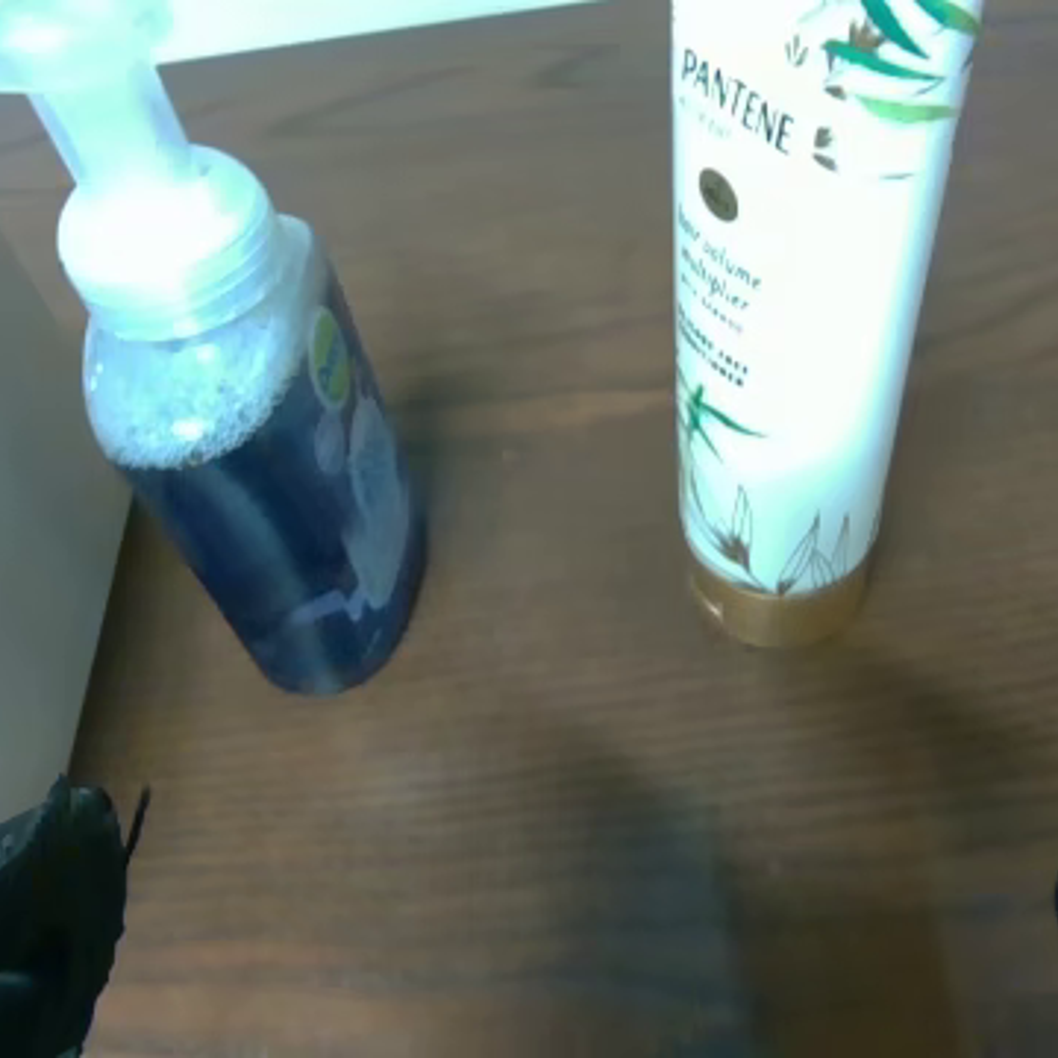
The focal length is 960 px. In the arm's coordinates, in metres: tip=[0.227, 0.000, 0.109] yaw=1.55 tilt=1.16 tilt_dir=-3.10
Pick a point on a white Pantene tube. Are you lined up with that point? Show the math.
White Pantene tube: at (815, 86)
Going straight down, the gripper lands: below the image
Error right in the image ≈ 0.037 m
Error up in the image ≈ 0.103 m
Image right, in the arm's axes = (cos(yaw), sin(yaw)) = (cos(1.55), sin(1.55)) = (0.021, 1.000)
Image up, in the arm's axes = (-sin(yaw), cos(yaw)) = (-1.000, 0.021)
Move = error right × image right + error up × image up = 0.037 × (0.021, 1.000) + 0.103 × (-1.000, 0.021) = (-0.102, 0.039) m
Target = tip + move = (0.227, 0.000) + (-0.102, 0.039) = (0.125, 0.039) m
Distance to move = √((-0.102)² + 0.039²) = 0.109 m
Lined up (within 0.02 m)? 0.109 ≥ 0.02, so no
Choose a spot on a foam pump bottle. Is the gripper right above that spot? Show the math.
Foam pump bottle: at (233, 398)
Going straight down, the gripper lands: below the image
Error right in the image ≈ -0.075 m
Error up in the image ≈ 0.107 m
Image right, in the arm's axes = (cos(yaw), sin(yaw)) = (cos(1.55), sin(1.55)) = (0.021, 1.000)
Image up, in the arm's axes = (-sin(yaw), cos(yaw)) = (-1.000, 0.021)
Move = error right × image right + error up × image up = -0.075 × (0.021, 1.000) + 0.107 × (-1.000, 0.021) = (-0.109, -0.073) m
Target = tip + move = (0.227, 0.000) + (-0.109, -0.073) = (0.118, -0.073) m
Distance to move = √((-0.109)² + (-0.073)²) = 0.131 m
Lined up (within 0.02 m)? 0.131 ≥ 0.02, so no
